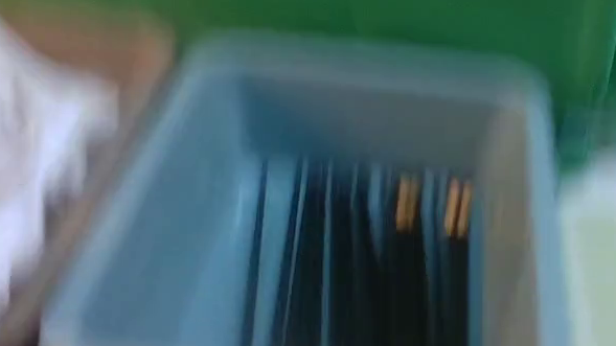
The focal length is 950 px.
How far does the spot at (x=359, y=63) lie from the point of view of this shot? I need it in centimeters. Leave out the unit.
56.9
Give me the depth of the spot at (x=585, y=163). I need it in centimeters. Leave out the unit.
61.4
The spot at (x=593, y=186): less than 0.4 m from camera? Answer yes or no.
No
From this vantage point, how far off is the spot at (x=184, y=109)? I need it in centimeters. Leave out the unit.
52.4
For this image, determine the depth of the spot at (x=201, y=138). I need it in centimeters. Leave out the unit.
53.7
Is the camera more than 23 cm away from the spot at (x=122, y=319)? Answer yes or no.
Yes
